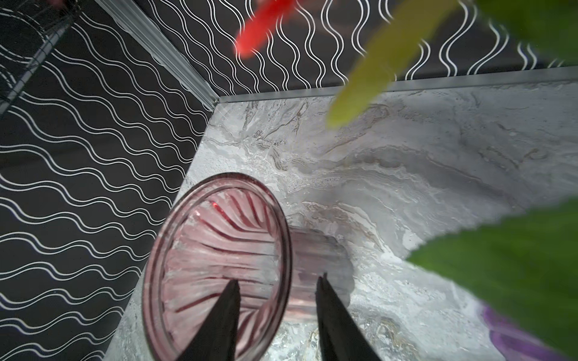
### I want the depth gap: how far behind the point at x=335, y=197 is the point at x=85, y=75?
56 mm

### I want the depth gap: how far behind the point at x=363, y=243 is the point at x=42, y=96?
52 mm

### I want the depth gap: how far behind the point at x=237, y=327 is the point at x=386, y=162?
236 mm

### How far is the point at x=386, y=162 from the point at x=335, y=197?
90 mm

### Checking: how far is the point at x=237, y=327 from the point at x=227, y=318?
5 mm

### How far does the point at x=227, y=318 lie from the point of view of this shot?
67 mm

